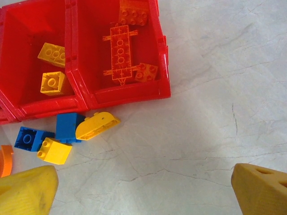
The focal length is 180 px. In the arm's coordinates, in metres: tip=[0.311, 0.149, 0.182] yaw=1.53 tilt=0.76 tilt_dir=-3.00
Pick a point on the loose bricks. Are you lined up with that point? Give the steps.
Loose bricks: pixel (67, 125)
Going straight down, the gripper lands at: (164, 165)
Error right in the image ≈ -0.138 m
Error up in the image ≈ 0.057 m
Image right, in the arm's axes = (cos(yaw), sin(yaw)) = (cos(1.53), sin(1.53)) = (0.041, 0.999)
Image up, in the arm's axes = (-sin(yaw), cos(yaw)) = (-0.999, 0.041)
Move = error right × image right + error up × image up = -0.138 × (0.041, 0.999) + 0.057 × (-0.999, 0.041) = (-0.063, -0.136) m
New position = tip + move = (0.311, 0.149) + (-0.063, -0.136) = (0.248, 0.013) m
Distance to move = √((-0.063)² + (-0.136)²) = 0.150 m
Lined up (within 0.02 m)? 0.150 ≥ 0.02, so no
